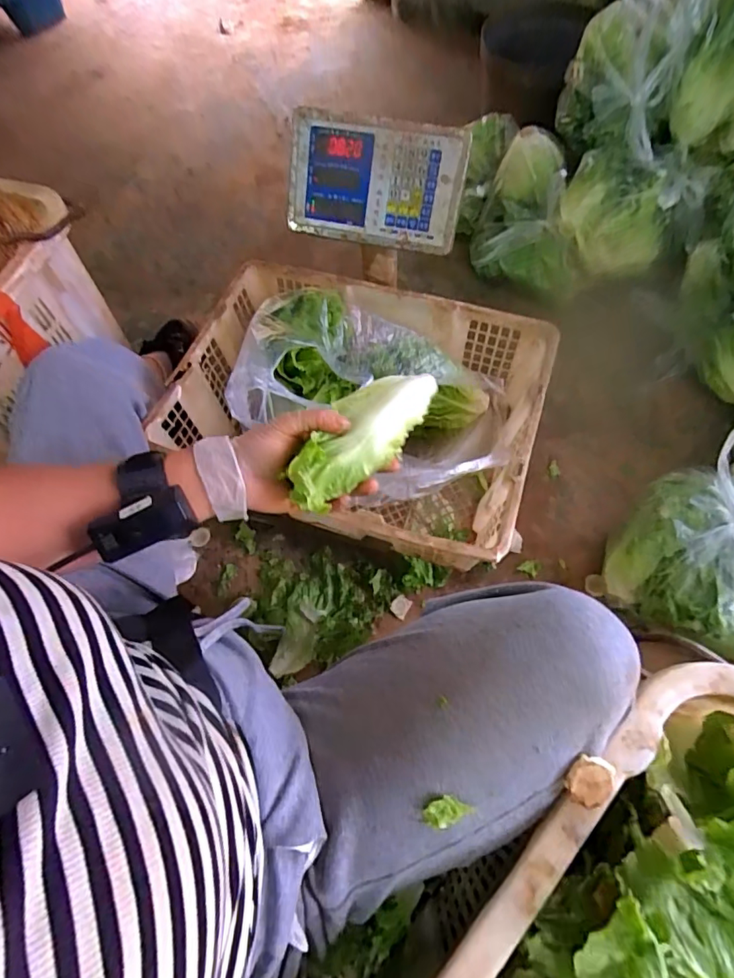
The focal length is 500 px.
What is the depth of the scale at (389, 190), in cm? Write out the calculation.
Opposite edges: (290, 168), (463, 190)
Physical span: about 24.6 cm
Span in pixels = sqrt((463 - 290)^2 + (190 - 168)^2) = 174 px
Distance from the camera = focal length * physical span / span in pixels = 500 * 24.6 / 174 = 70.7 cm
